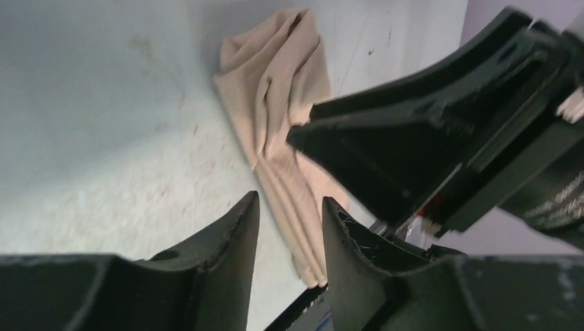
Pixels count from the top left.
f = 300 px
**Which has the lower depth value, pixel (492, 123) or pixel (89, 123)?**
Checking pixel (492, 123) against pixel (89, 123), the one with less depth is pixel (492, 123).

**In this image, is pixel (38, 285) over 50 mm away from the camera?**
No

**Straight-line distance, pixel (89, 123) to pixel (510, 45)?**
The distance from pixel (89, 123) to pixel (510, 45) is 177 mm.

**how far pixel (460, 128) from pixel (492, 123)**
The real-world distance between pixel (460, 128) and pixel (492, 123) is approximately 11 mm.

